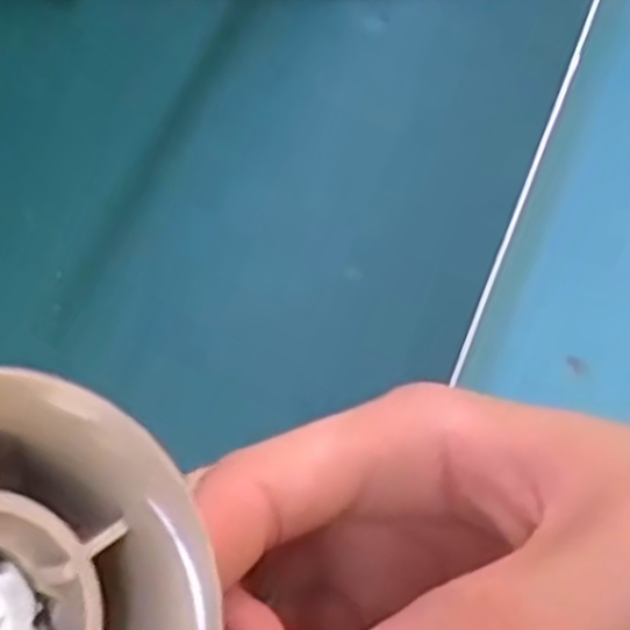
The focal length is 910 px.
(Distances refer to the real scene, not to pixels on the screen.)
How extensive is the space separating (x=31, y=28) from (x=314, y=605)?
198 mm

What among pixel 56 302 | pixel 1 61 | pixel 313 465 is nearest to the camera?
pixel 313 465

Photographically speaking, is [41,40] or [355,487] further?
[41,40]

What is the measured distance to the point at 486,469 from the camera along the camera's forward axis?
17.0 centimetres

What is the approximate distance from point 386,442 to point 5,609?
0.270 feet

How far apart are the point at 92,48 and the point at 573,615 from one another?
0.224 m

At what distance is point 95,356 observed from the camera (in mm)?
253

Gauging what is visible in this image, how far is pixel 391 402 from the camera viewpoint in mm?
178

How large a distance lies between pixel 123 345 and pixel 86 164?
0.187 feet

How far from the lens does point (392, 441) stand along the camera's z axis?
0.169 m

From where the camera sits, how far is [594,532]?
149 mm

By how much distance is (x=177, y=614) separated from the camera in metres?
0.114

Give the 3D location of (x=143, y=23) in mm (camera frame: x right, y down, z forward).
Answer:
(-55, -91, 293)

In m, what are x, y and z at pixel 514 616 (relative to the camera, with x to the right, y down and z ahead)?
(0.031, 0.047, 0.139)

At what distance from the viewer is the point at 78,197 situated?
0.267 m

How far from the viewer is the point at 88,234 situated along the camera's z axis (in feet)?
0.868

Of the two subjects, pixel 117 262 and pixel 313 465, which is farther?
pixel 117 262

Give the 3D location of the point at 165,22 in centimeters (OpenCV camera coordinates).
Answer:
(-4.7, -9.1, 29.3)

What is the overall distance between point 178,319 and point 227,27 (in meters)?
0.097

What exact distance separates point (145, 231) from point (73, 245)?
0.022 meters

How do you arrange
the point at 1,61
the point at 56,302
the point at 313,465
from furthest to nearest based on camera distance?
1. the point at 1,61
2. the point at 56,302
3. the point at 313,465

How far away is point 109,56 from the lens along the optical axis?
0.288 m

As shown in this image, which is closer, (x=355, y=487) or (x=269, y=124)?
(x=355, y=487)
